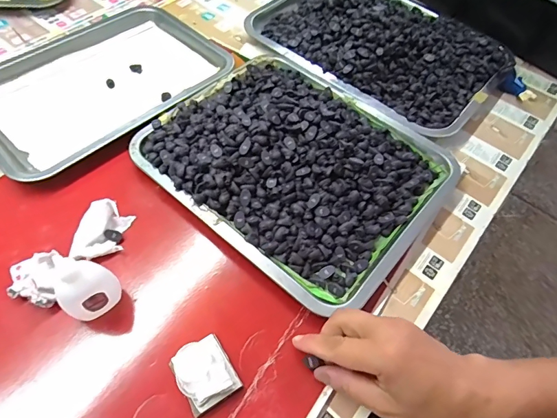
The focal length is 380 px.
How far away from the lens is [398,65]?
0.527m

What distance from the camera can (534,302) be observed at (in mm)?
1105

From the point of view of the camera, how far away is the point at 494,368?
299 mm

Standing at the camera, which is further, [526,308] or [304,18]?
[526,308]

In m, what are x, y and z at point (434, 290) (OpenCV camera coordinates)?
(0.156, 0.081, 0.382)

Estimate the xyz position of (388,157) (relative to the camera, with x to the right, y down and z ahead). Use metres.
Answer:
(0.127, -0.059, 0.439)

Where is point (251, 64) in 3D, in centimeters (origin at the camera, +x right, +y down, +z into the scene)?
(-3.6, -19.4, 51.5)

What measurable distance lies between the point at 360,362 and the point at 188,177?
0.242m

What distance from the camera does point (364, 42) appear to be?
51.8 cm

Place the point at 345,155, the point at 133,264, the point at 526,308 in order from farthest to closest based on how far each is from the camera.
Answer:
the point at 526,308
the point at 345,155
the point at 133,264

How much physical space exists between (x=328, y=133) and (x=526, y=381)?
0.287 m

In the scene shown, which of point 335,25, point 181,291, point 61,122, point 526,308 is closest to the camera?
point 61,122

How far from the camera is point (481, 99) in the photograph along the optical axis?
50.4 cm

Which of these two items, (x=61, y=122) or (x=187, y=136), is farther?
(x=61, y=122)

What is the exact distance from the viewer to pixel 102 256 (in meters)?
0.369

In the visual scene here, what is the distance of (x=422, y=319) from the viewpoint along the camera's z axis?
366mm

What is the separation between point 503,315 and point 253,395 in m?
1.018

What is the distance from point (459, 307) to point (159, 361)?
100.3 cm

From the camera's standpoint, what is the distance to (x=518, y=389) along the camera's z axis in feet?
0.938

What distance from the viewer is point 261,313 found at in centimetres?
35.7

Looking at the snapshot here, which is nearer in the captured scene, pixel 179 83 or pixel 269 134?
pixel 269 134

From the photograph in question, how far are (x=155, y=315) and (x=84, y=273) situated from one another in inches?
16.28

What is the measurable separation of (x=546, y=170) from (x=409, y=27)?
1.078 meters
